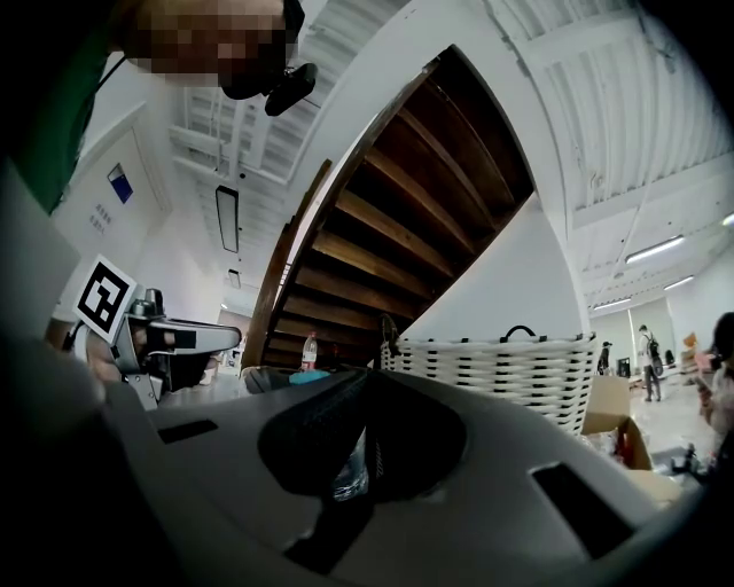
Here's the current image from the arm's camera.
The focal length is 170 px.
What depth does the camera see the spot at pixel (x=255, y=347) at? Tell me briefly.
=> 1.23 metres, roughly.
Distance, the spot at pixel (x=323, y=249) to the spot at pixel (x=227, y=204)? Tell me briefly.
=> Estimated: 1.22 metres.
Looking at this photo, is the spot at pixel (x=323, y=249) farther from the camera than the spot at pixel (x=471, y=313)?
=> no
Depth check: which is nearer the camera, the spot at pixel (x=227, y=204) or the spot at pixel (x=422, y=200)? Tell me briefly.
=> the spot at pixel (x=422, y=200)
